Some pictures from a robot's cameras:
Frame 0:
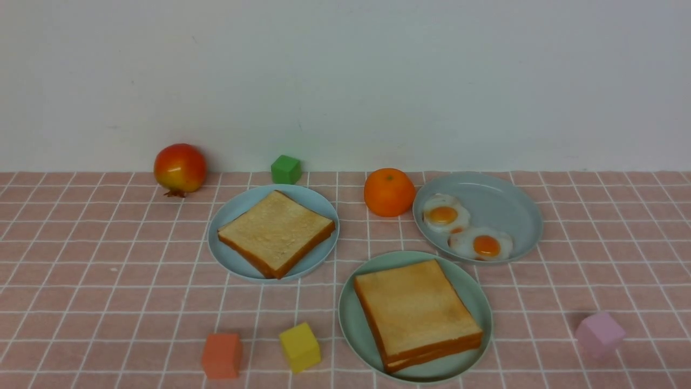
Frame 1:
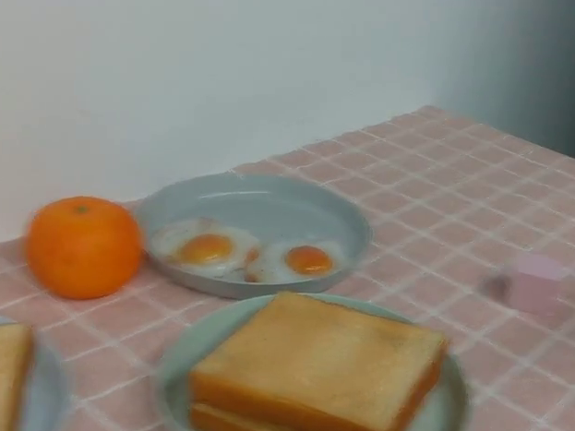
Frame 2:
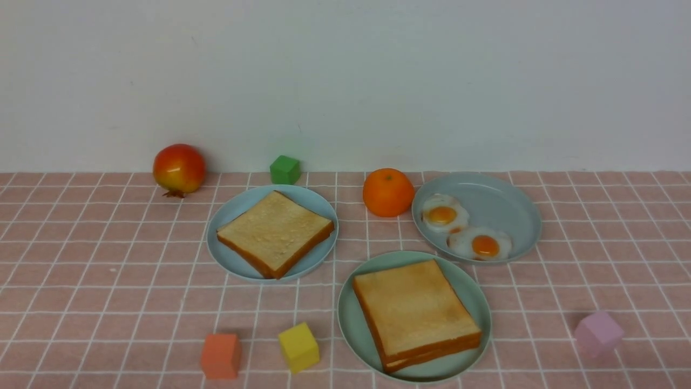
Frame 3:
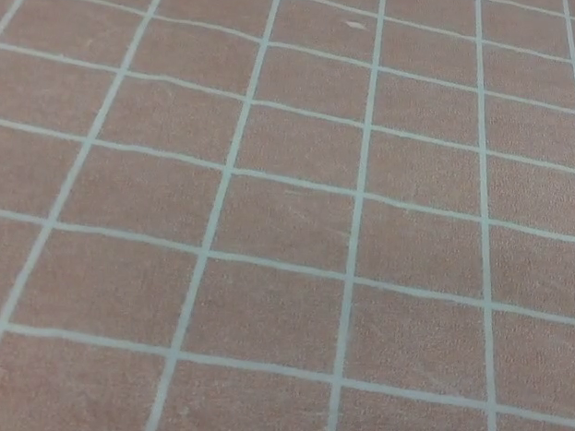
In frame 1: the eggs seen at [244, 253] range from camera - 0.682 metres
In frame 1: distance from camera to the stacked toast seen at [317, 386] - 0.467 metres
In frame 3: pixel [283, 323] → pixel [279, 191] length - 0.061 metres
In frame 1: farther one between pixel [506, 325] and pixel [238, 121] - pixel [238, 121]
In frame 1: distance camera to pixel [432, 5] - 0.946 metres
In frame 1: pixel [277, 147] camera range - 0.867 metres
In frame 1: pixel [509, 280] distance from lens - 0.693 metres
